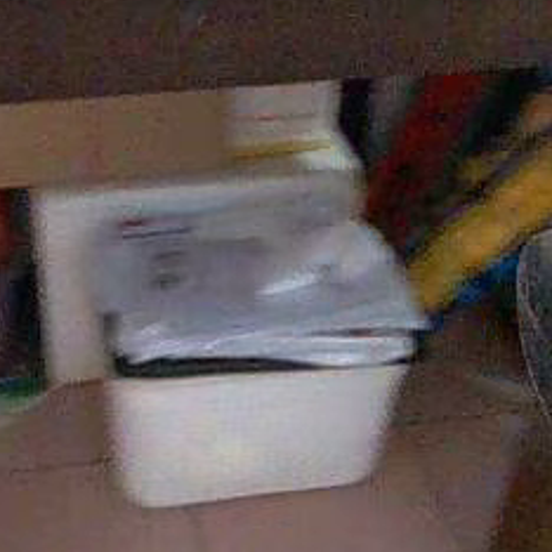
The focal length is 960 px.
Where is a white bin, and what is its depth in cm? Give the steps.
Location: (251, 378)
Edges: (111, 444), (384, 431)
Size in pixels = √((384 - 111)² + (444 - 431)²) = 273 px
True size ≈ 29.9 cm
Distance = focal length × true size / size in pixels = 960 × 29.9 / 273 = 105.1 cm
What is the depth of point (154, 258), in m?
1.04
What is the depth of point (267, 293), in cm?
99.1
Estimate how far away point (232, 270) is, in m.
1.02
